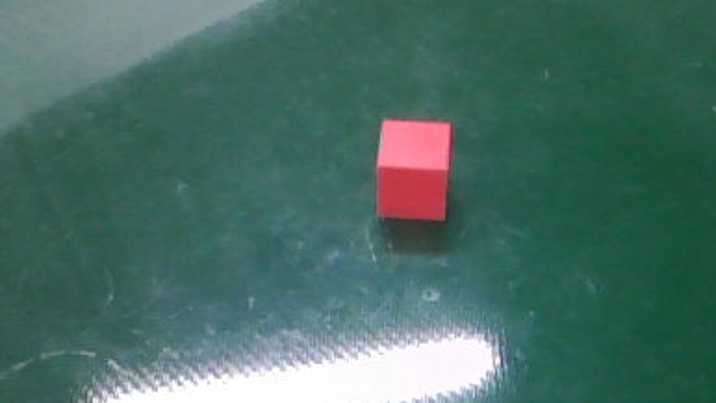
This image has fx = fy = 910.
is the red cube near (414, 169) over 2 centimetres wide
Yep
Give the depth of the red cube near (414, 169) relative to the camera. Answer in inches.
About 17.3 inches.
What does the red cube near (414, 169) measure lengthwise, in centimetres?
Best guess, 5.0 centimetres.
